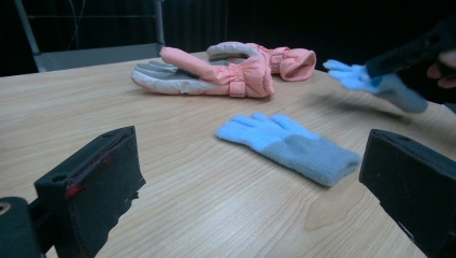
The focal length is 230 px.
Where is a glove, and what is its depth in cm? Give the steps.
Pixel: (278, 138)
Edge pixels: (233, 118), (350, 171)
Size in pixels = √((350 − 233)² + (171 − 118)²) = 128 px
True size ≈ 13.0 cm
Depth = focal length × true size / size in pixels = 230 × 13.0 / 128 = 23.4 cm
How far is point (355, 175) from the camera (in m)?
0.205
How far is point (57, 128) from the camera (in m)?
0.249
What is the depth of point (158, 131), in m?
0.254
